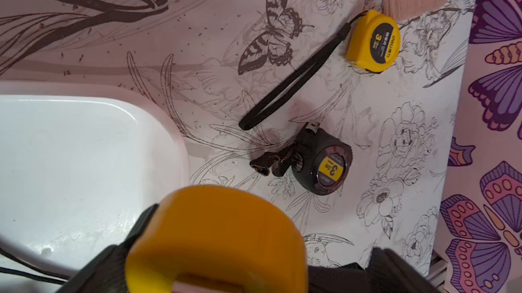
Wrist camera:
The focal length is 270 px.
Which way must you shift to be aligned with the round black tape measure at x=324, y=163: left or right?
For the round black tape measure at x=324, y=163, it's right.

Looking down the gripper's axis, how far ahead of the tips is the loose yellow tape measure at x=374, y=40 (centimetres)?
Close to 21.3 centimetres.

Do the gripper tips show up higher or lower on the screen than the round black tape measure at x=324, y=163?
In the image, the gripper tips appear lower than the round black tape measure at x=324, y=163.

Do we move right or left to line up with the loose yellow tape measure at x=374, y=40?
Confirmed: right.

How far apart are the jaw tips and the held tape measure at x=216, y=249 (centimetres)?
Approximately 2.9 centimetres.

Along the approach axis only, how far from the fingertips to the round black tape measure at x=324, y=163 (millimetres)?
Looks like 148 millimetres.

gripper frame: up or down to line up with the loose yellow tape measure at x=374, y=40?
For pointing at the loose yellow tape measure at x=374, y=40, the required vertical shift in gripper coordinates is up.

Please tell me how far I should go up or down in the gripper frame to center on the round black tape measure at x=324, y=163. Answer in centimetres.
The TCP, moving up or down in the tool frame to center on the round black tape measure at x=324, y=163, needs to go 7.4 centimetres down.

